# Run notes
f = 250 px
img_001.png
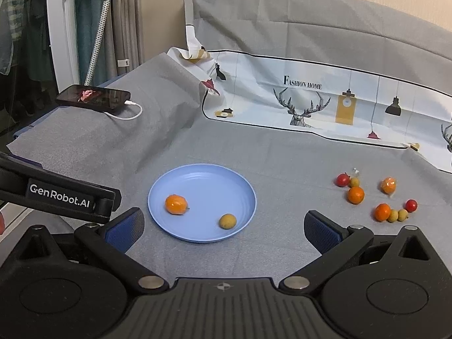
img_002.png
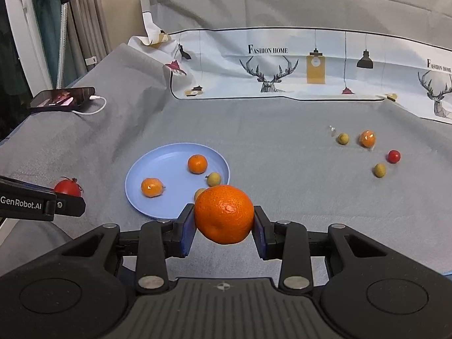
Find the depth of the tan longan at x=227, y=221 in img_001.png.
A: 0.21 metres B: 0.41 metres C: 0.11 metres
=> B
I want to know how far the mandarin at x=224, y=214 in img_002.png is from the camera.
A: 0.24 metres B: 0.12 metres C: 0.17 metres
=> B
